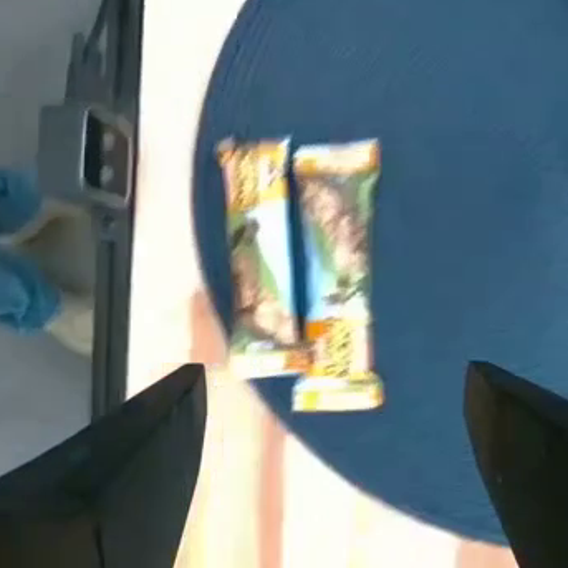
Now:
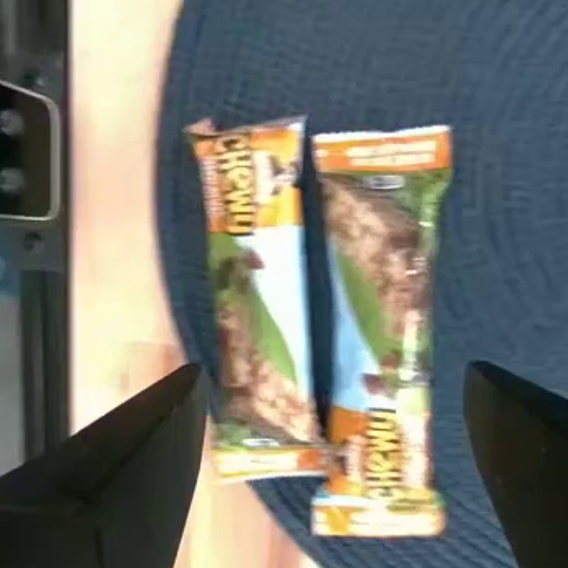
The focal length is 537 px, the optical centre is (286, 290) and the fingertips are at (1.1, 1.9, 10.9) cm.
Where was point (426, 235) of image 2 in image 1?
[363, 208]
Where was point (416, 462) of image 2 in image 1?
[360, 352]
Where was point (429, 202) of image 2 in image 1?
[365, 187]
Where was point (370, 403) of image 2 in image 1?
[329, 313]
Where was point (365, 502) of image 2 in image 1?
[327, 385]
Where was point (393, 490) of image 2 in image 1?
[345, 373]
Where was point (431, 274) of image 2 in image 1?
[368, 233]
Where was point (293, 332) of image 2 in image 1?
[280, 270]
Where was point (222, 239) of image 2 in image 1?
[236, 215]
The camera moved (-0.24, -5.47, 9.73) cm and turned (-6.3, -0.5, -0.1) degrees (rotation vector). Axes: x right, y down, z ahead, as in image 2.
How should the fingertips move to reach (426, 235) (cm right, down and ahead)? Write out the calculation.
Same point in image 1: (363, 208)
Lens distortion: small
With the camera's turn undone = (363, 208) rotated by (6.3, 0.5, 0.1) degrees = (370, 146)
Parallax in y = 146 - 235 = -89 px
Pixels from centre = 146 - 290 = -144 px
Depth = (focal length · move down - pixels from centre · move ahead) / parallax = (537 · (-5.47) - (-144) · 9.73) / (-89) = (-2937.39 - (-1401.12)) / (-89) = -1536.27 / (-89) = 17.3 cm
Right of the camera = (x - centre x) · depth / focal length = (426 - 286) · 17.3 / 537 = 4.5 cm
Down from the camera = (y - centre y) · depth / focal length = (235 - 290) · 17.3 / 537 = -1.8 cm
From the fingertips = (right, down, depth) - fingertips = (4.5, -1.8, 17.3) - (1.1, 1.9, 10.9) = (3.4, -3.7, 6.4) cm
Is that point where the fingertips would close? no
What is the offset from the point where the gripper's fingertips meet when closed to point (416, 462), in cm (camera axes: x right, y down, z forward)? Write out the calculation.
Same point in image 1: (360, 352)
Lens distortion: small
With the camera's turn undone = (360, 352) rotated by (6.3, 0.5, 0.1) degrees = (364, 293)
Parallax in y = 293 - 462 = -169 px
Pixels from centre = 293 - 290 = 3 px
Depth = (focal length · move down - pixels from centre · move ahead) / parallax = (537 · (-5.47) - 3 · 9.73) / (-169) = (-2937.39 - 29.19) / (-169) = -2966.58 / (-169) = 17.6 cm
Right of the camera = (x - centre x) · depth / focal length = (416 - 286) · 17.6 / 537 = 4.3 cm
Down from the camera = (y - centre y) · depth / focal length = (462 - 290) · 17.6 / 537 = 5.6 cm
From the fingertips = (right, down, depth) - fingertips = (4.3, 5.6, 17.6) - (1.1, 1.9, 10.9) = (3.2, 3.7, 6.7) cm
Is that point where the fingertips would close? no
